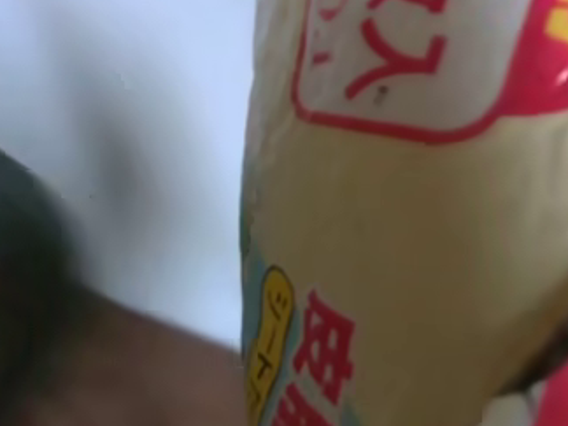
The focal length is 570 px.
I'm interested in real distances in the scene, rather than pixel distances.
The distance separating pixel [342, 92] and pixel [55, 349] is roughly 0.51 m.
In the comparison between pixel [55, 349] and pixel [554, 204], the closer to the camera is pixel [554, 204].
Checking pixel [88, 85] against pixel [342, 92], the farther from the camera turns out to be pixel [88, 85].
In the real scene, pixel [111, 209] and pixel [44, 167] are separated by 0.06 m, point to point.
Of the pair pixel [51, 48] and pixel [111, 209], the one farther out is pixel [111, 209].
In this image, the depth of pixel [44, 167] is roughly 0.45 m.
